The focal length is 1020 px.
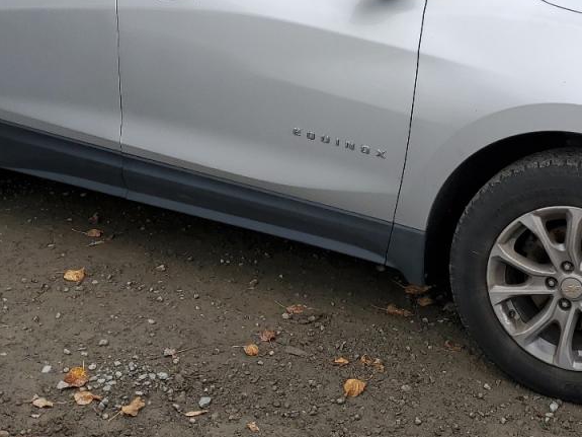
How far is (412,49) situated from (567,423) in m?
1.23

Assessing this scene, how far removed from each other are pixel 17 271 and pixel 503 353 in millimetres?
1964

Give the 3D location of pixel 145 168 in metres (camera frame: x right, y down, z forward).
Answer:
(-0.53, -0.19, 3.78)

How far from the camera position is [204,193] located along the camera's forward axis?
12.1 feet

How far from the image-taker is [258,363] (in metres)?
3.46

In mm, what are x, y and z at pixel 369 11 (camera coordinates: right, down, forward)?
(250, -654, 3171)

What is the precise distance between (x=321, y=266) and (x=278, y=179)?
2.50 feet

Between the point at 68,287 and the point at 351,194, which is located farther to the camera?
the point at 68,287

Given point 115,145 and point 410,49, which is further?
point 115,145

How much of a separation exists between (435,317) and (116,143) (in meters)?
1.34

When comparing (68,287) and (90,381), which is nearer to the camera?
(90,381)

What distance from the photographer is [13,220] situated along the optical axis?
4569 mm

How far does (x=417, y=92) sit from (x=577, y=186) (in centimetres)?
57

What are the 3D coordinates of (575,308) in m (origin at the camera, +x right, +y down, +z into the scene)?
(0.86, 0.27, 3.05)

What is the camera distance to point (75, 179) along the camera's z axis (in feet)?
13.3

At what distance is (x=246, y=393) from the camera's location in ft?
10.8

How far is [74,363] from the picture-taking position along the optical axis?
345 centimetres

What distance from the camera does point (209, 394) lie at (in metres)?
3.28

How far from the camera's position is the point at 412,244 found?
3304 millimetres

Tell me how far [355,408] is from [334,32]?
1179 millimetres

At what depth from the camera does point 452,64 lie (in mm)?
3038
